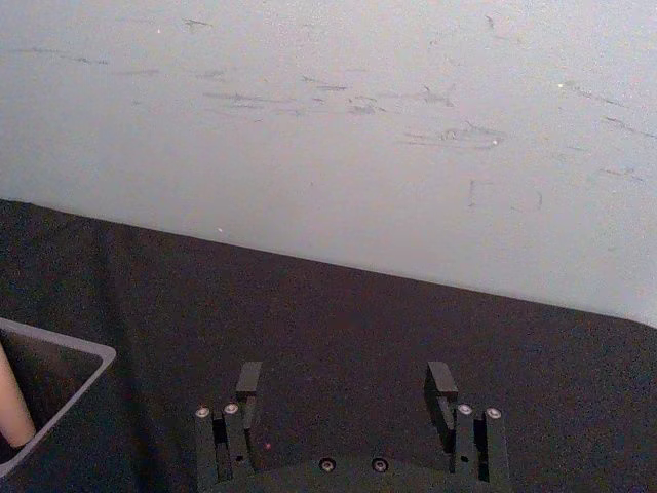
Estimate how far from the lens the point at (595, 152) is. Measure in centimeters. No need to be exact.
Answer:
I'd say 34 cm.
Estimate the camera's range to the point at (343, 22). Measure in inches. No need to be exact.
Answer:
That's 13 in.
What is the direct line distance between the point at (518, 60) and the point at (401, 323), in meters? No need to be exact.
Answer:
I'd say 0.24 m.
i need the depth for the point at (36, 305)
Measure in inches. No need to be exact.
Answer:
Somewhere near 14 in.
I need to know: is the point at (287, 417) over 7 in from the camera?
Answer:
yes
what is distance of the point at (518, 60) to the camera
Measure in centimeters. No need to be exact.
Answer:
Depth: 32 cm.
